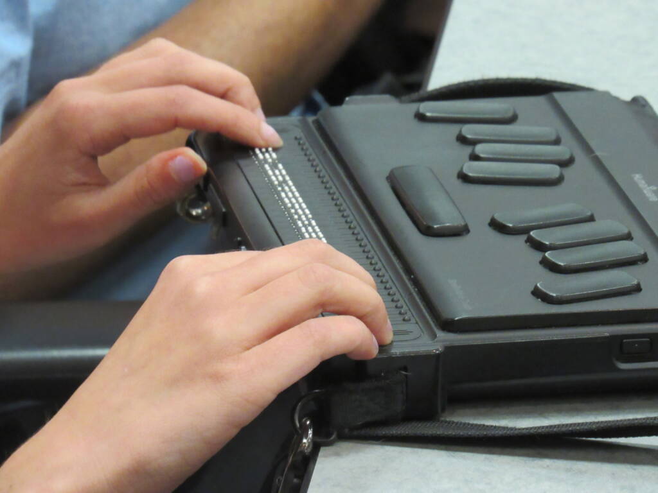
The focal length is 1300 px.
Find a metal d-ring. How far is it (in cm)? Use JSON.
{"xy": [299, 420], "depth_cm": 46.4}
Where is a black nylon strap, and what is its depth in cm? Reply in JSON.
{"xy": [492, 89], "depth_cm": 61.2}
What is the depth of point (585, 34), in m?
0.69
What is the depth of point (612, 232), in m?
0.50
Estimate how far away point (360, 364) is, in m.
0.47
